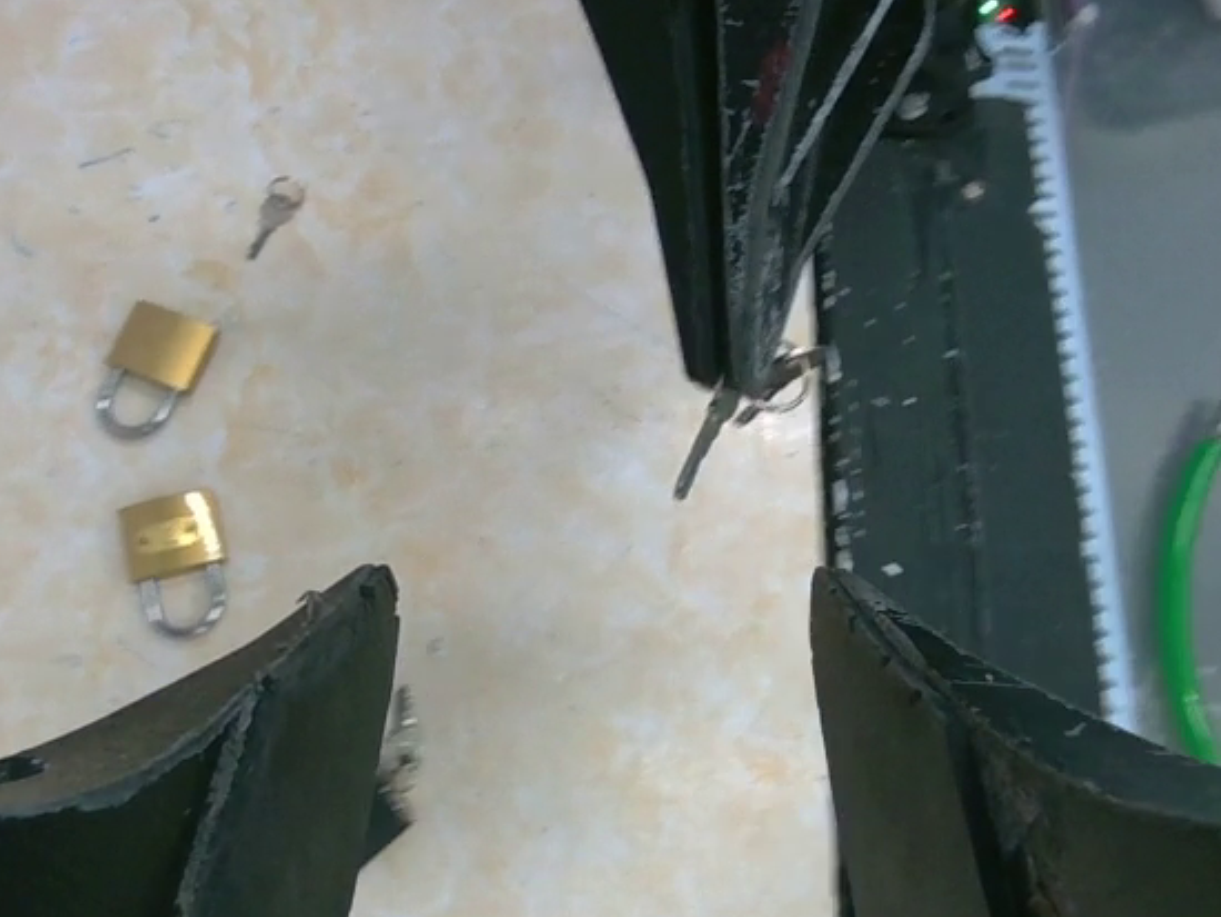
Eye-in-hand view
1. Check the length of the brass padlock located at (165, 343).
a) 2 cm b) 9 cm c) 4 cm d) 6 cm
d) 6 cm
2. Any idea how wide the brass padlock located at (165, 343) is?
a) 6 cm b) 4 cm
b) 4 cm
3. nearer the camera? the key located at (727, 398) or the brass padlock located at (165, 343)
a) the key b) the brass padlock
a) the key
